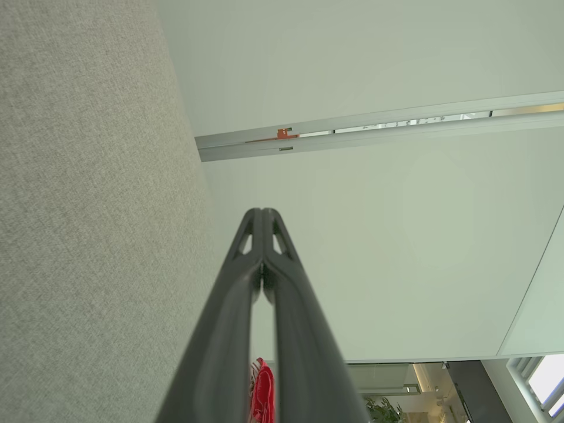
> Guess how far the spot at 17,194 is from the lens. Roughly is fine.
14 centimeters, roughly.
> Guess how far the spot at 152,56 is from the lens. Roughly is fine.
29 centimeters, roughly.
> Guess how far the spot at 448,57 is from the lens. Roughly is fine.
63 centimeters, roughly.
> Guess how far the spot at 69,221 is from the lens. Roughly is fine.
17 centimeters, roughly.
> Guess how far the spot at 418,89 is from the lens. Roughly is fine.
67 centimeters, roughly.
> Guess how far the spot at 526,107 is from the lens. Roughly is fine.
71 centimeters, roughly.
